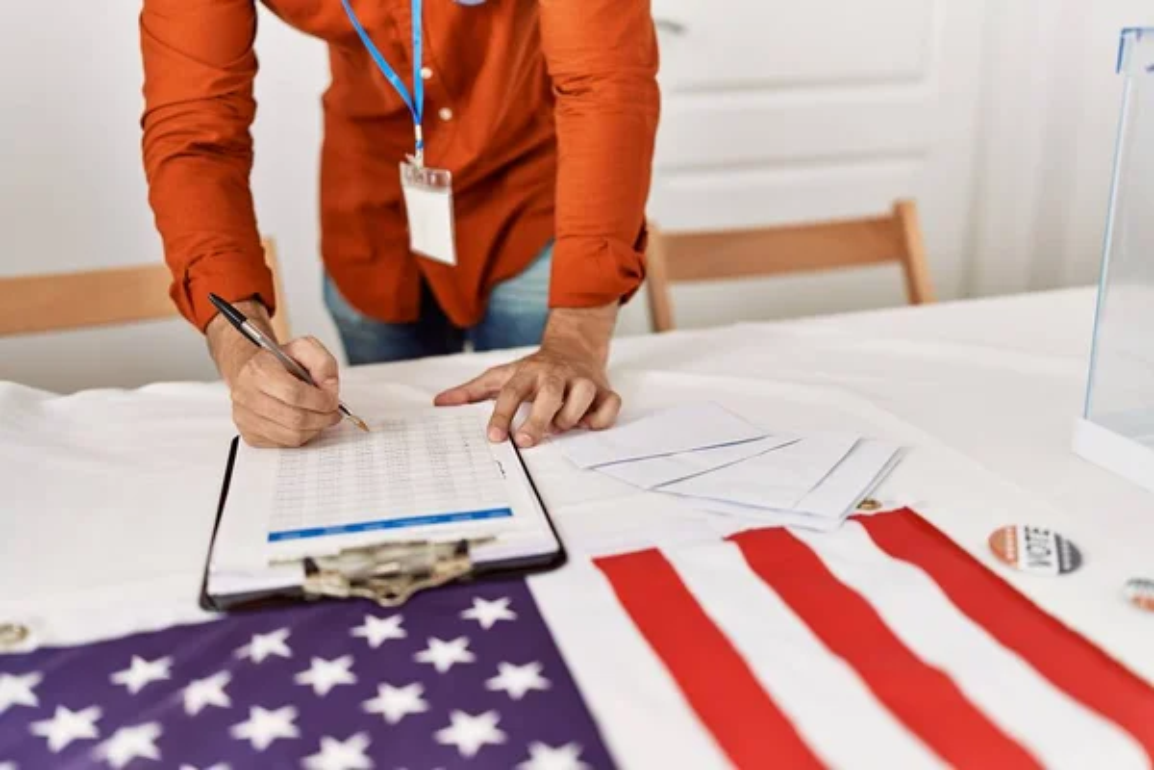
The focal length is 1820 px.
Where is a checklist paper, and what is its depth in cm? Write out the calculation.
Pixel: (379, 493)
Edges: (225, 505), (529, 482)
Apparent span = √((529 − 225)² + (505 − 482)²) = 305 px
Physical span ≈ 20.4 cm
Distance from the camera = focal length × physical span / apparent span = 1820 × 20.4 / 305 = 121.7 cm
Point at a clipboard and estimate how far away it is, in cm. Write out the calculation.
Pixel: (374, 557)
Edges: (204, 576), (566, 553)
Apparent span = √((566 − 204)² + (576 − 553)²) = 363 px
Physical span ≈ 22.2 cm
Distance from the camera = focal length × physical span / apparent span = 1820 × 22.2 / 363 = 111.3 cm
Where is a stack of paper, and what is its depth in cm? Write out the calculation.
Pixel: (739, 464)
Edges: (558, 441), (878, 484)
Apparent span = √((878 − 558)² + (484 − 441)²) = 323 px
Physical span ≈ 22.5 cm
Distance from the camera = focal length × physical span / apparent span = 1820 × 22.5 / 323 = 126.8 cm
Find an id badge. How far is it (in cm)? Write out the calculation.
Pixel: (429, 210)
Edges: (418, 166), (443, 262)
Apparent span = √((443 − 418)² + (262 − 166)²) = 99 px
Physical span ≈ 8.9 cm
Distance from the camera = focal length × physical span / apparent span = 1820 × 8.9 / 99 = 163.6 cm
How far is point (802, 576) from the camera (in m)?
1.121
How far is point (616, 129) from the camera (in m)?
1.494
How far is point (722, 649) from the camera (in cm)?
104.8
